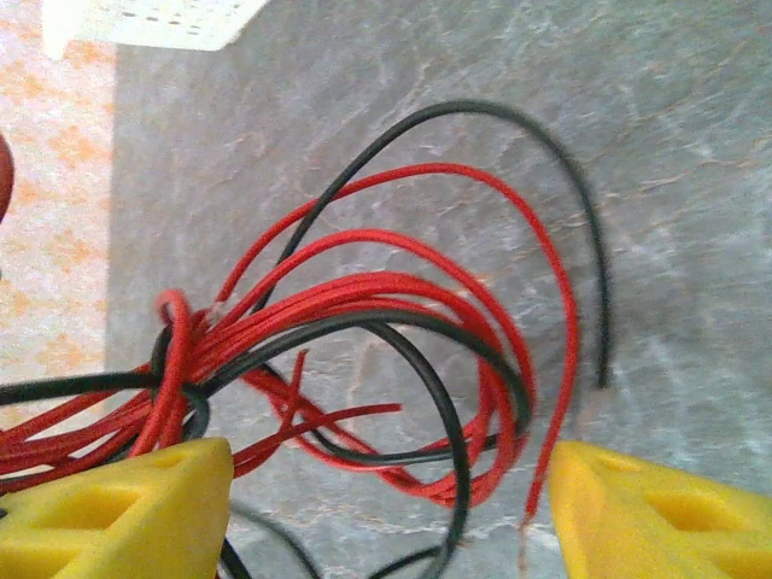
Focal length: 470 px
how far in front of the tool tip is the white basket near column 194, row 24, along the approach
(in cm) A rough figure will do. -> 27
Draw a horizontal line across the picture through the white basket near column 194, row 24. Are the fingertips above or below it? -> Below.
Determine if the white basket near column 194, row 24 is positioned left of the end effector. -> Yes.
